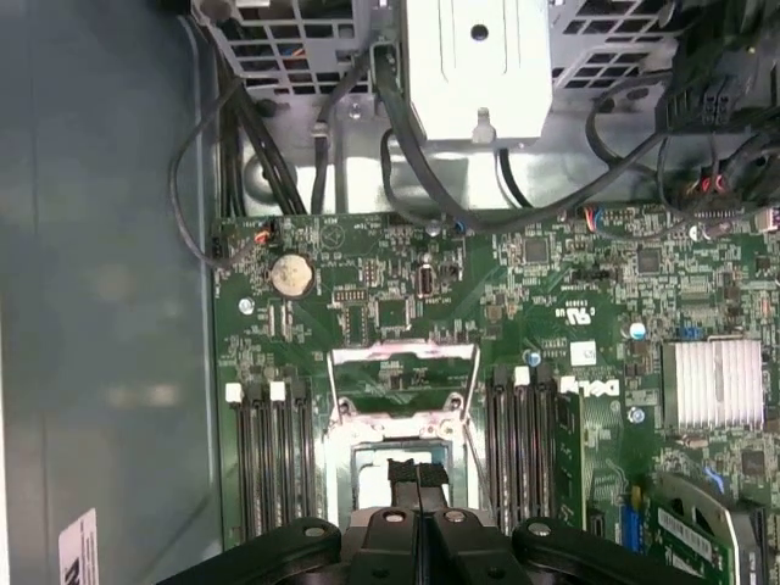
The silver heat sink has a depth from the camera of 23.9 centimeters.
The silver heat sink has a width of 5.1 centimeters.
